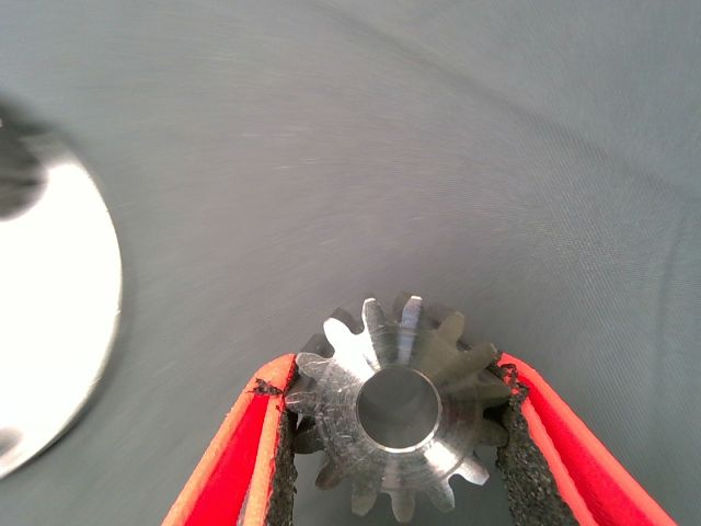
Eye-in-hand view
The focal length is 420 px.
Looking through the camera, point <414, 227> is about 15.5 cm away.
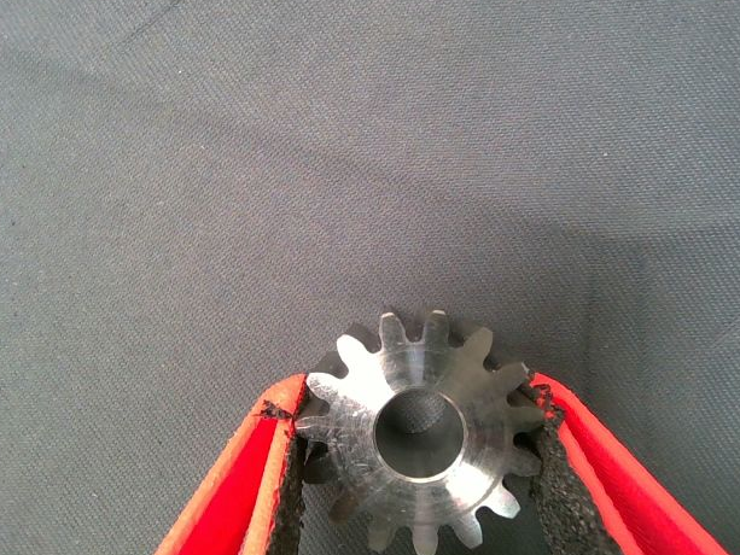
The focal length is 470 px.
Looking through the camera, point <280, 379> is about 10.7 cm away.
